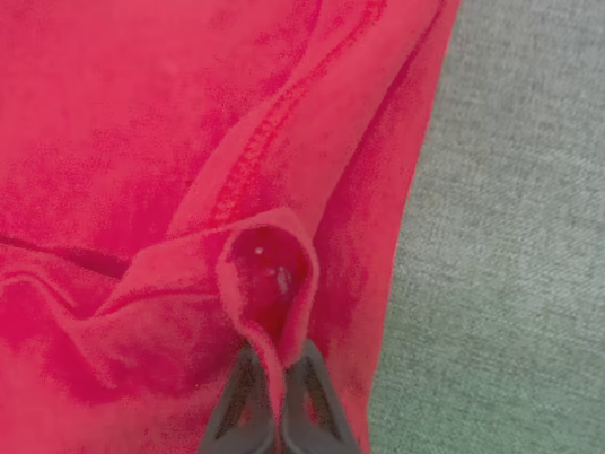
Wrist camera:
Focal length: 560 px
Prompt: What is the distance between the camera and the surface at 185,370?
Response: About 10.8 centimeters.

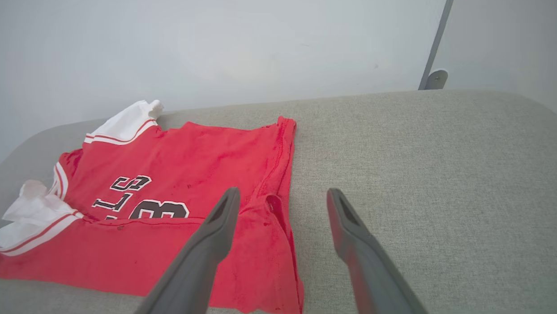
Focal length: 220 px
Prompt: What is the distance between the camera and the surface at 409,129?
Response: About 29.2 centimeters.

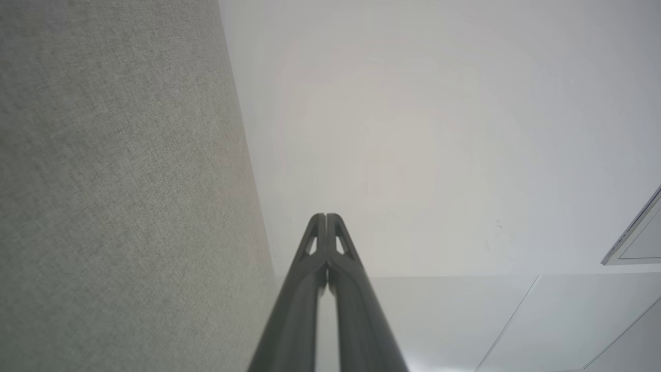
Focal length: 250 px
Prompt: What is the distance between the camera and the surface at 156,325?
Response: About 18.4 centimeters.

